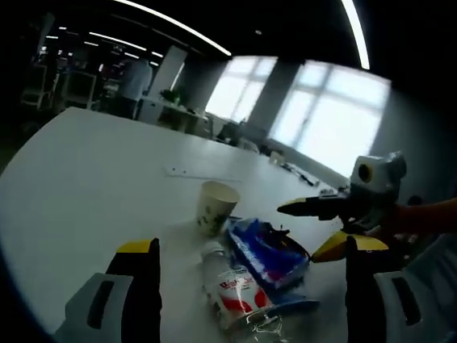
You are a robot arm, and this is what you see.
Query: distance from camera to the paper cup located at [219, 204]? Measure in metres. Digits only.
Result: 0.25
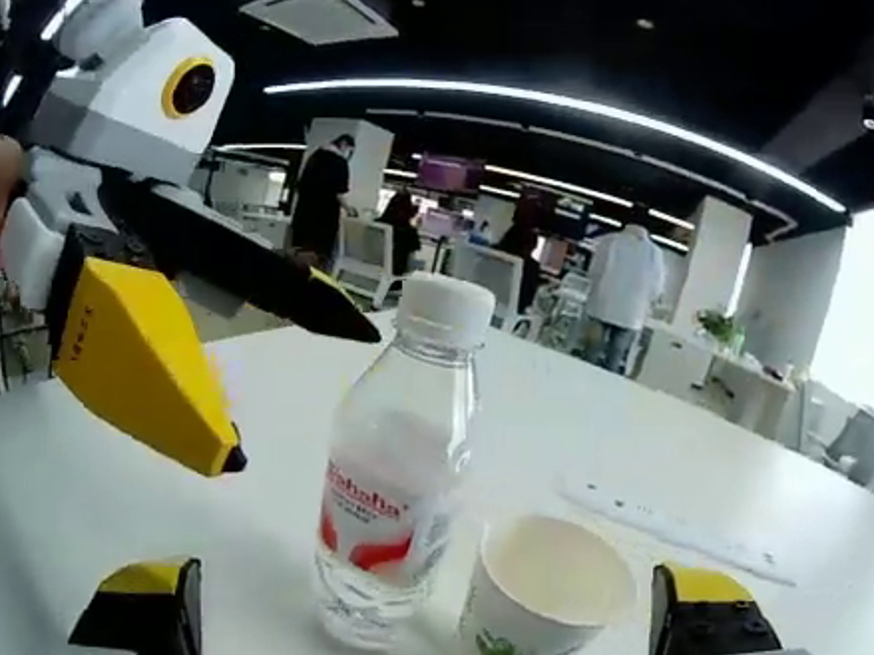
Query: distance from camera to the bottle located at [405, 421]? Measure in metres. Digits only.
Result: 0.14
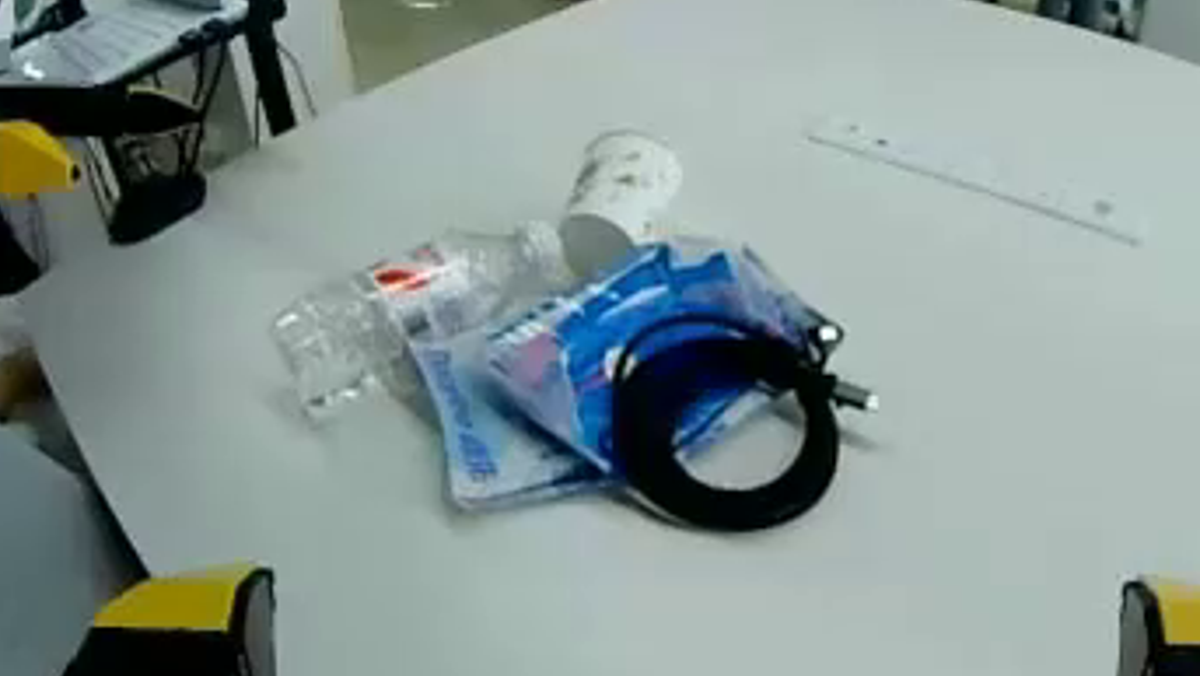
Query: distance from camera to the bottle located at [348, 334]? Measure in metres. Digits only.
Result: 0.36
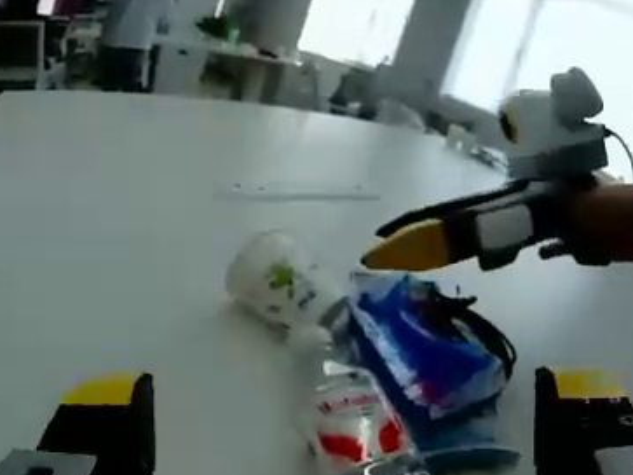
Query: distance from camera to the white paper cup located at [279, 282]? Measure in metres. Digits only.
Result: 0.27
